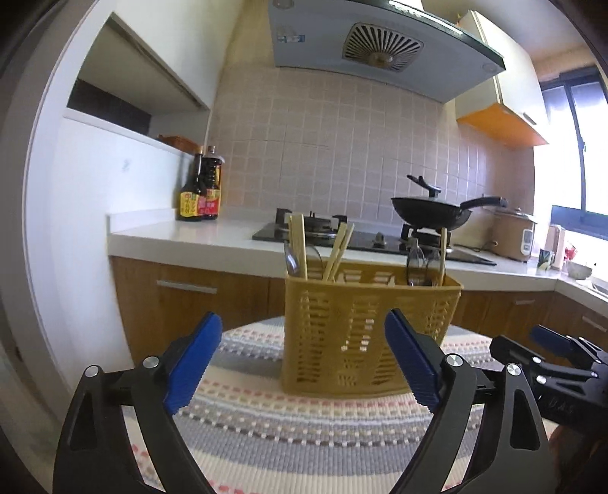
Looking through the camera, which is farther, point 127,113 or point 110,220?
point 127,113

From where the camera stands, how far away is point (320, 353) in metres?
0.220

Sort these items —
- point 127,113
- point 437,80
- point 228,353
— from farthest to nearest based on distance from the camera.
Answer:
point 437,80 → point 127,113 → point 228,353

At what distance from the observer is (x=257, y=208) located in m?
0.999

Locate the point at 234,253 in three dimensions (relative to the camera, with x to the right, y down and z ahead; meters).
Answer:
(-0.130, 0.001, 0.421)

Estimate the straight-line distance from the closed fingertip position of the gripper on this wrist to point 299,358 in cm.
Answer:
11.9

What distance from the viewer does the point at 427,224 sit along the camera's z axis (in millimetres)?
709

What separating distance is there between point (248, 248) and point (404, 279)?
0.911 ft

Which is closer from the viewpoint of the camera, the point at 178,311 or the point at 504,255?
the point at 178,311

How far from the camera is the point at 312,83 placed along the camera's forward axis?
2.902 feet

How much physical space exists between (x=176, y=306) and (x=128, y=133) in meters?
0.443

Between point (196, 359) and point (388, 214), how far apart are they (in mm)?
1065

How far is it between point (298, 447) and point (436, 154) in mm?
1255

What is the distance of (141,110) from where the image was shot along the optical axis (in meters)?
0.742

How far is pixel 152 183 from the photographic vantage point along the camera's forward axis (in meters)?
0.574

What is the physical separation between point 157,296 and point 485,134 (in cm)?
169.4

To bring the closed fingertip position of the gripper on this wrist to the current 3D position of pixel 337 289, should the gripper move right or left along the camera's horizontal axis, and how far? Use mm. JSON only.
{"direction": "right", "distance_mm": 29}

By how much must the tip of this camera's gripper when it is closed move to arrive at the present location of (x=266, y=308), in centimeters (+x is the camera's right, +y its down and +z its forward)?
(-7.6, 7.9, 33.0)

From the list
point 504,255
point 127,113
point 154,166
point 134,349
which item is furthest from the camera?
point 504,255

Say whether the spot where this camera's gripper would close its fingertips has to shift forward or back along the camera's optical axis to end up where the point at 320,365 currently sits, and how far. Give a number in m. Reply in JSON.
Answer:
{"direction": "forward", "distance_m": 0.094}

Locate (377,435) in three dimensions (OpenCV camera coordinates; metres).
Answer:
(0.075, 0.187, 0.176)

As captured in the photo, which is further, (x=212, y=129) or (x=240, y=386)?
(x=212, y=129)

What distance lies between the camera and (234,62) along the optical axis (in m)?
0.834

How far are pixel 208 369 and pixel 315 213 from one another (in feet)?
2.763

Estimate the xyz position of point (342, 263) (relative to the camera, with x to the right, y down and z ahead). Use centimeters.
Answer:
(4.5, 1.3, 26.8)

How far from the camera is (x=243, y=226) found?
0.731m

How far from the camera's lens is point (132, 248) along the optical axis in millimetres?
411
